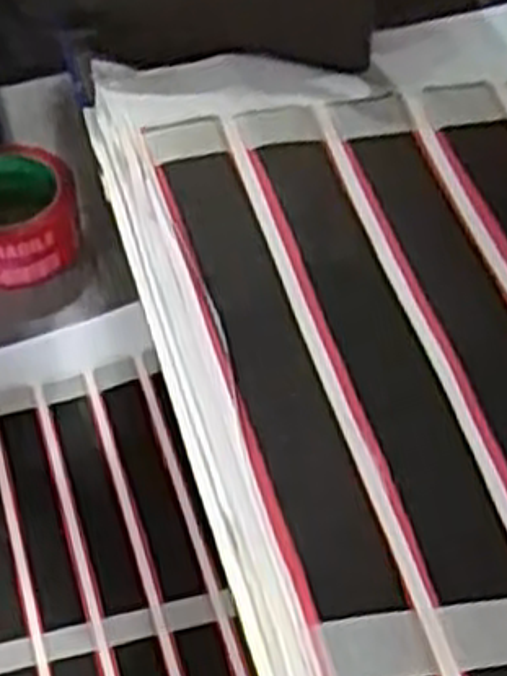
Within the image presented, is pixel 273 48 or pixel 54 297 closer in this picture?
pixel 273 48

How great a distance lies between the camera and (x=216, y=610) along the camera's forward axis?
632mm

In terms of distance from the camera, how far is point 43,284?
32.37 inches

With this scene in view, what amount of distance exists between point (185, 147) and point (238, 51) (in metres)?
0.079

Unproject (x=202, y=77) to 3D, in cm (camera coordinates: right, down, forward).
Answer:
(-2.1, -10.1, 45.6)

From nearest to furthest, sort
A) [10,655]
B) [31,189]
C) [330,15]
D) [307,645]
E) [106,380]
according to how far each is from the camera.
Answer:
[307,645], [330,15], [10,655], [106,380], [31,189]

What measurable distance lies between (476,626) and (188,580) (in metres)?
0.379

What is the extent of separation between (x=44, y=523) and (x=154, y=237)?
32.7 centimetres

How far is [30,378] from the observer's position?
0.751 m

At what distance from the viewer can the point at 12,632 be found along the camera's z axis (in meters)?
0.617

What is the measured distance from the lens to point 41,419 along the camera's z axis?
730 millimetres

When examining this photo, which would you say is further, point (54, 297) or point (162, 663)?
point (54, 297)

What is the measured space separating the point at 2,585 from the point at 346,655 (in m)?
0.410

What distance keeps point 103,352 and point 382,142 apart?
37.3 centimetres

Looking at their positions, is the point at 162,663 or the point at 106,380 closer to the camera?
the point at 162,663

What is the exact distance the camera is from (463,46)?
18.06 inches

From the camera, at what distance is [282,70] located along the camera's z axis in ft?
1.473

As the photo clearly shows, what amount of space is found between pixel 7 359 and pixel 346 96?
0.393 m

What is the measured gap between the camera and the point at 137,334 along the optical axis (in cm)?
76.3

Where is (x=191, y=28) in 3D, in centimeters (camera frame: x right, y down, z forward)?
(-2.6, -12.1, 46.6)

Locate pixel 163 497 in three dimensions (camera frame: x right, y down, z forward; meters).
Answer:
(-0.055, 0.099, 0.691)

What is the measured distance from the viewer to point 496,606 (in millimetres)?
289

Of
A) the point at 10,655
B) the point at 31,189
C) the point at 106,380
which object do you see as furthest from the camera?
the point at 31,189
